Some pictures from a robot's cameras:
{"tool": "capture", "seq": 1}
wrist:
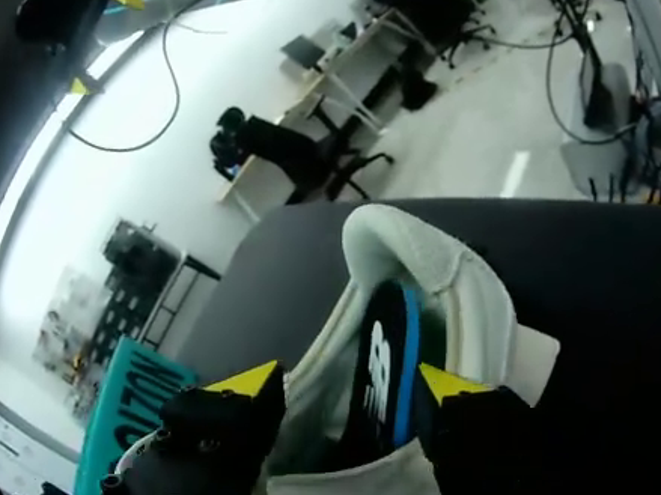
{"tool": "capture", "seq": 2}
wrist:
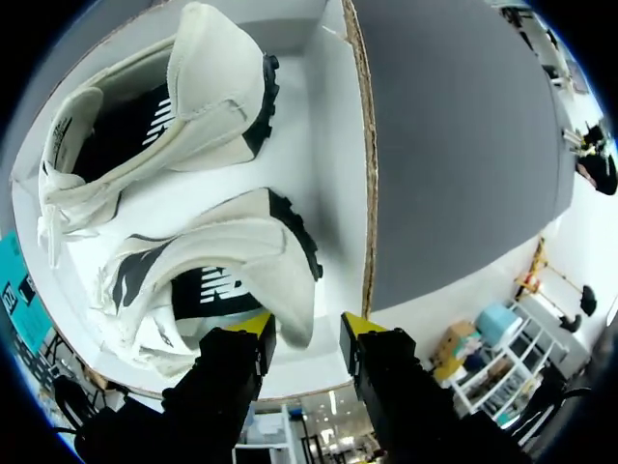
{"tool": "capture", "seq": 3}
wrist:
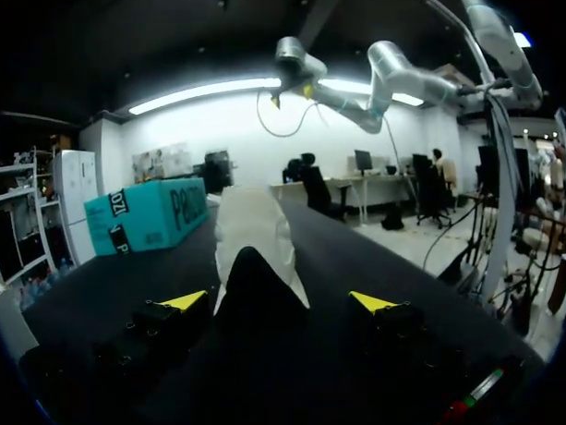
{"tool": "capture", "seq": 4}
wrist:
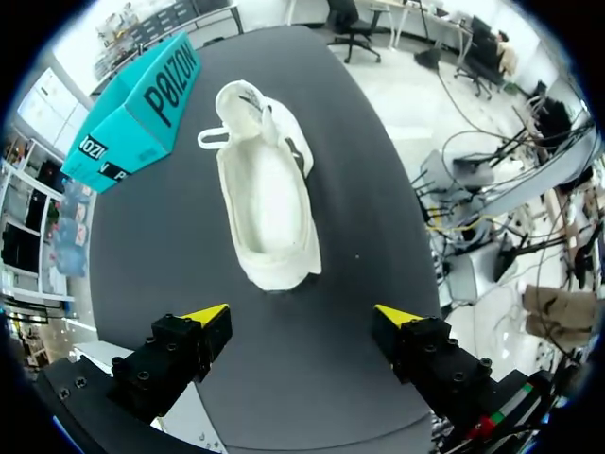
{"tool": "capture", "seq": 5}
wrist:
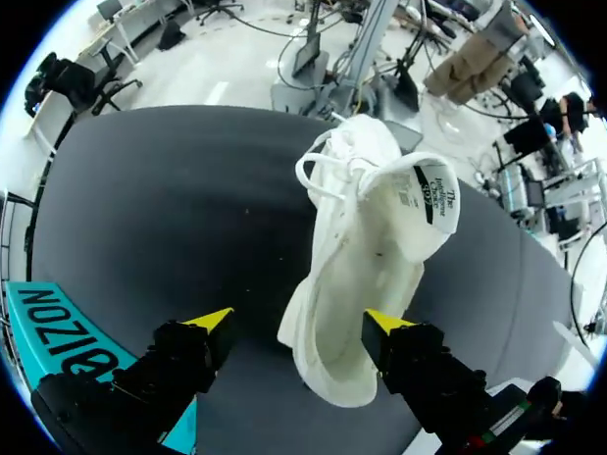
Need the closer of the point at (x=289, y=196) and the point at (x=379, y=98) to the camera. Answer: the point at (x=289, y=196)
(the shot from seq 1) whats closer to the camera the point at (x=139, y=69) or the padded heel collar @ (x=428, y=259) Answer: the padded heel collar @ (x=428, y=259)
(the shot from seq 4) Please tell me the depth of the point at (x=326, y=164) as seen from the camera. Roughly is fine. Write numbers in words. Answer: twenty-eight centimetres
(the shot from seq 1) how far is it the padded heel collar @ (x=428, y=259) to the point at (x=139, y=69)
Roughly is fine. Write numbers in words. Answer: three hundred fifty centimetres
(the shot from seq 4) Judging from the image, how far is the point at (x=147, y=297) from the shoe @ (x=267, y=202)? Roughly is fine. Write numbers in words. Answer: twenty-seven centimetres
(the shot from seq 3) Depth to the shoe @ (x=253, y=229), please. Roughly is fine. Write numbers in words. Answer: fourteen centimetres
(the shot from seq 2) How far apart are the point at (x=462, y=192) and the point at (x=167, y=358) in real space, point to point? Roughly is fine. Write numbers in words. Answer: thirty-six centimetres
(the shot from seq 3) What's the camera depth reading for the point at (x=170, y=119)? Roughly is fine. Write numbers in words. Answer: two hundred eighty-nine centimetres
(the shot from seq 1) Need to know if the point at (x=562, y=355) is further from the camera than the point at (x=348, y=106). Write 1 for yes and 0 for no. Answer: 0
